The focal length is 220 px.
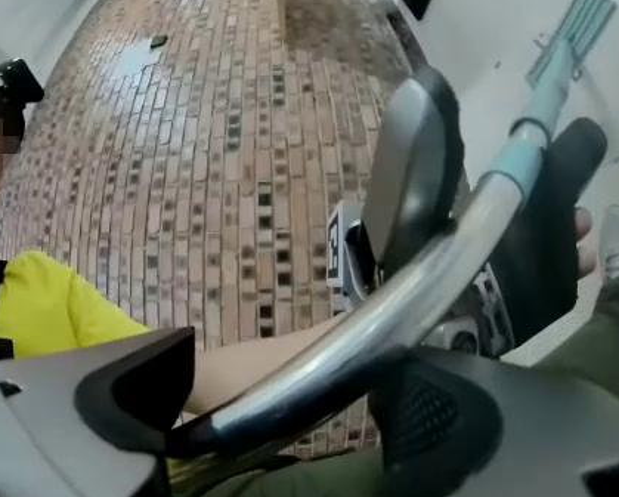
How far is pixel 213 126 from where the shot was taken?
747 millimetres

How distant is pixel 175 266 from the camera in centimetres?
70.2

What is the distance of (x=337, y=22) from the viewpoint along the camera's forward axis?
0.839 m

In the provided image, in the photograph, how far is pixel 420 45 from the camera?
882 mm

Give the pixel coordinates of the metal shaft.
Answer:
[367,326]

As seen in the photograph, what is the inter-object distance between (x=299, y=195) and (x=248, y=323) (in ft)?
1.528

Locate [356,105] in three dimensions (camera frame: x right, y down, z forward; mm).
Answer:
(207, -575, 806)

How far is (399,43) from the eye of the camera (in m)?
0.862

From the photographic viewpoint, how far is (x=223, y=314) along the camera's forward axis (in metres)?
0.710

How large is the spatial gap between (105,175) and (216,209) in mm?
567

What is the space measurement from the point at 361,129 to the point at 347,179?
0.226 meters

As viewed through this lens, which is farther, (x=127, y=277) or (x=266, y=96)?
(x=266, y=96)

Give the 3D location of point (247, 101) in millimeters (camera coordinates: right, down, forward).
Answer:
(-241, -596, 767)

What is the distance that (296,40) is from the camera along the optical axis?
81.0 centimetres

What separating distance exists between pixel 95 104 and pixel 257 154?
99.5cm

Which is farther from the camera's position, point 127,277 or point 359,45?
point 359,45

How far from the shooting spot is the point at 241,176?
74.3cm
